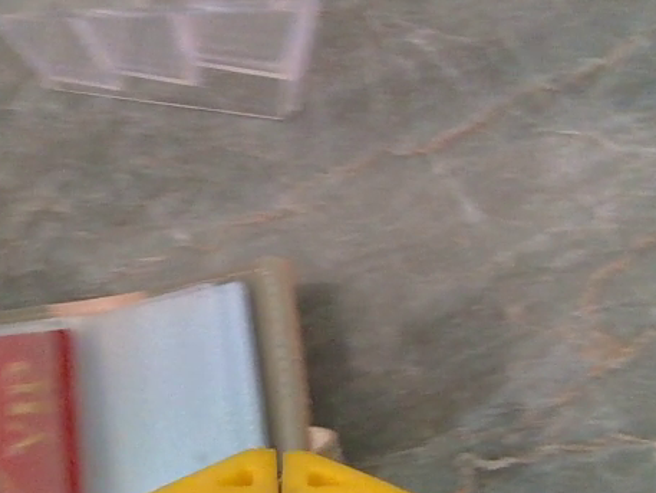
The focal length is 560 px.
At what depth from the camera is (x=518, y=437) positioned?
0.498 feet

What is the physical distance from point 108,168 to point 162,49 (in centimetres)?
4.5

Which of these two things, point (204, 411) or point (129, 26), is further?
point (129, 26)

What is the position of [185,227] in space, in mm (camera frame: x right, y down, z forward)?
(-46, -6, 180)

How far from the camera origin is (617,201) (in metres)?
0.16

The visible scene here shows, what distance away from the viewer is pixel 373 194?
16.9 centimetres

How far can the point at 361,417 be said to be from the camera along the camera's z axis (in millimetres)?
160

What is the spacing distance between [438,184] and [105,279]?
0.366 feet

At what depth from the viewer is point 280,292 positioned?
151 millimetres

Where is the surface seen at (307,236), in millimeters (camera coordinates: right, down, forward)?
(-6, -3, 171)

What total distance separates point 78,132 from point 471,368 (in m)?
0.15

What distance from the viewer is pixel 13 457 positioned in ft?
0.53

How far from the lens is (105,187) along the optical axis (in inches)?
7.39

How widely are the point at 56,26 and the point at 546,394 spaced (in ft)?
0.67

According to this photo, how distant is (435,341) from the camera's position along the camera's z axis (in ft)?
0.52

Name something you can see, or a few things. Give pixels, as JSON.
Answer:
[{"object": "clear rack", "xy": [178, 12]}]

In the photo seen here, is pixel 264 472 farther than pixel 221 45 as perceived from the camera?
No
